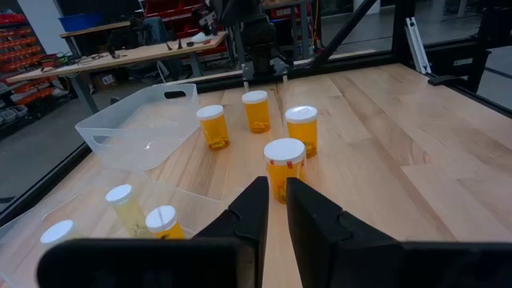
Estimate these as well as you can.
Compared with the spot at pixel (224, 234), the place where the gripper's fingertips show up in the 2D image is higher.
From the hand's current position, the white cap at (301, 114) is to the right.
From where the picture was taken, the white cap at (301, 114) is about 0.359 m away.
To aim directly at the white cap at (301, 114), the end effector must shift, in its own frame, down.
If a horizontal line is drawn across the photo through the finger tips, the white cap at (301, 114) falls above it.
